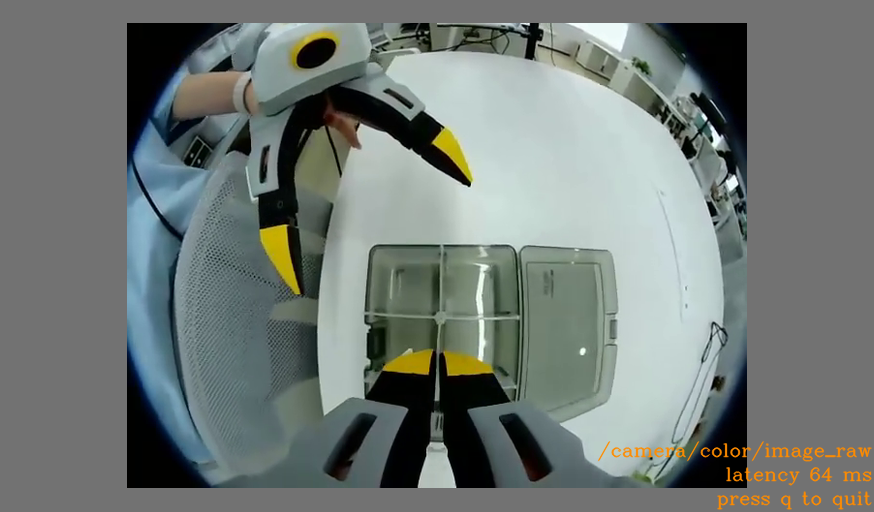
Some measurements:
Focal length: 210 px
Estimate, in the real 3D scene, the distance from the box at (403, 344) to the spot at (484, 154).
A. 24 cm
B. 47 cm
A. 24 cm
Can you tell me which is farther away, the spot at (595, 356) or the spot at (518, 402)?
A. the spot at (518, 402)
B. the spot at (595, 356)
B. the spot at (595, 356)
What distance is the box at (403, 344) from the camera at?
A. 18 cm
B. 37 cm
A. 18 cm
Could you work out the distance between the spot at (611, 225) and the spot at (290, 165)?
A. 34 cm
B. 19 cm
A. 34 cm
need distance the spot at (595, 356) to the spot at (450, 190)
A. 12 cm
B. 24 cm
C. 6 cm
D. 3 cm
B. 24 cm
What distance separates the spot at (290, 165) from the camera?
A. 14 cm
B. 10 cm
B. 10 cm
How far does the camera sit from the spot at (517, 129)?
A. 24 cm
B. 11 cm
A. 24 cm
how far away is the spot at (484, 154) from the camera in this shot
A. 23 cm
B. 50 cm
A. 23 cm
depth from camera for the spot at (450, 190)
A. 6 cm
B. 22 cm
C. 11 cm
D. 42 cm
B. 22 cm
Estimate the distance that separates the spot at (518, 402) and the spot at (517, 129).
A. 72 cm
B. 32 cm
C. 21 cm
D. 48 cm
B. 32 cm
